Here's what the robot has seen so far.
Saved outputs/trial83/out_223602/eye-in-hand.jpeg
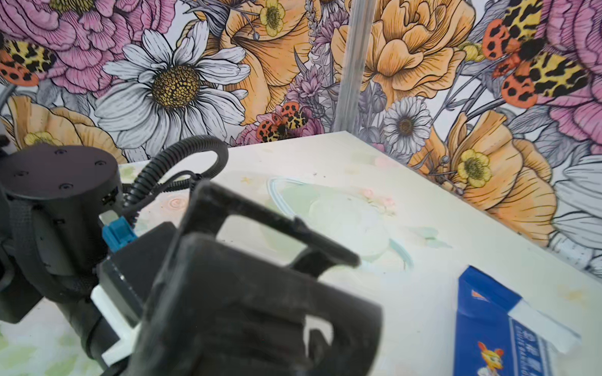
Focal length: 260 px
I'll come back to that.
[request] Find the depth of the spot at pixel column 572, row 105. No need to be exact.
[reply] approximately 39 cm
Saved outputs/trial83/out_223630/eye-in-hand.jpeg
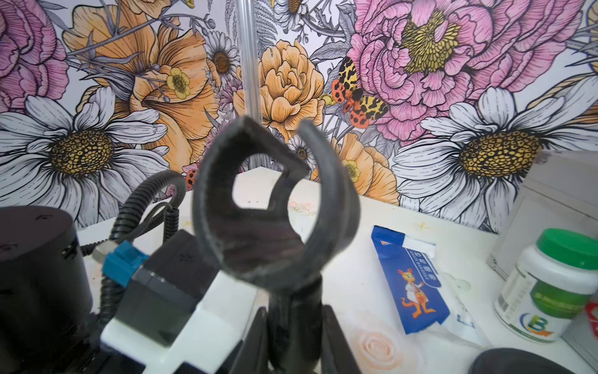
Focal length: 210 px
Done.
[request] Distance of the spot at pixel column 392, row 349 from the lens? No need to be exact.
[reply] approximately 21 cm
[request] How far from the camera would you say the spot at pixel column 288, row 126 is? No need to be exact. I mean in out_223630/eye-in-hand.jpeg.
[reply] approximately 66 cm
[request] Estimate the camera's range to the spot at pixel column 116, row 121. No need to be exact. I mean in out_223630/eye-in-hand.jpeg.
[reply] approximately 45 cm
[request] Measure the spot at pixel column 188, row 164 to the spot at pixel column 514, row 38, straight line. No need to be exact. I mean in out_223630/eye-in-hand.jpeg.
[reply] approximately 71 cm
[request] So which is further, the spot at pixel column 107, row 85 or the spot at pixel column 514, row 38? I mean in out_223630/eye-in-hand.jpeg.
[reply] the spot at pixel column 107, row 85
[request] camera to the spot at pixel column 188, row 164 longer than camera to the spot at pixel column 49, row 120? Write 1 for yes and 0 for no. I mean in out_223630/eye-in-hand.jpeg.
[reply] 1
